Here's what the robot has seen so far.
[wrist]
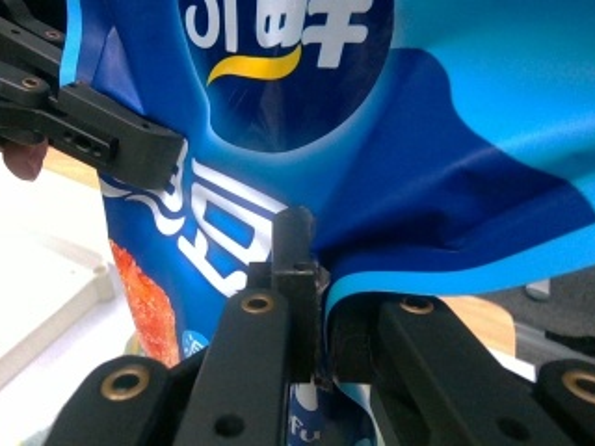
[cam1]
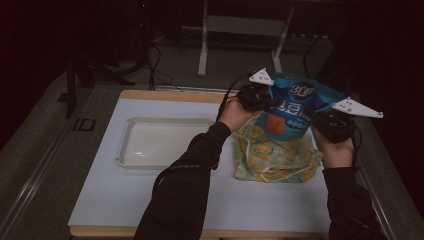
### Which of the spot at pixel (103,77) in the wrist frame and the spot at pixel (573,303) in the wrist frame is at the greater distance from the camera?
I think the spot at pixel (573,303) in the wrist frame.

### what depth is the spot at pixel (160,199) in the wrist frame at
Close to 142 mm.

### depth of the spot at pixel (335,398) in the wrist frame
I'd say 90 mm.

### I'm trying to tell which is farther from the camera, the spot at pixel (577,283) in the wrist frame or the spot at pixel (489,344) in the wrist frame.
I think the spot at pixel (577,283) in the wrist frame.

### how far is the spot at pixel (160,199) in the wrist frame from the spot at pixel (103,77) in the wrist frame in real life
46 mm

